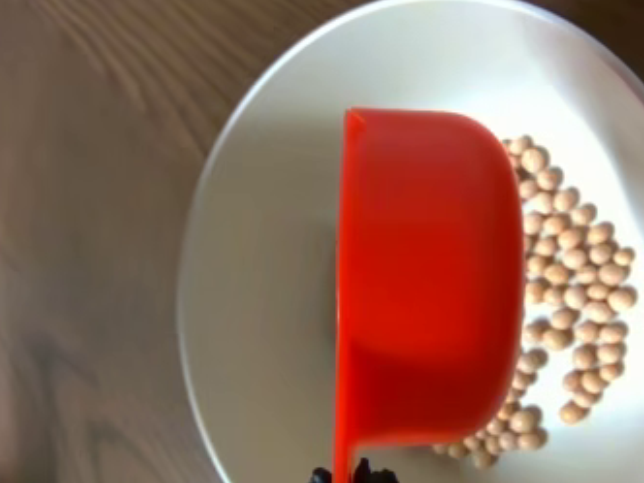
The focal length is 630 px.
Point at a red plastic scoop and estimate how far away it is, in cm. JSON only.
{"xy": [427, 274], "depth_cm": 9.2}
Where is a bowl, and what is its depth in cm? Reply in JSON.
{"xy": [462, 51], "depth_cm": 16.7}
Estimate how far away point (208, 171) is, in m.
0.213
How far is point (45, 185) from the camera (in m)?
0.492
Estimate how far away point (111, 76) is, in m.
0.436
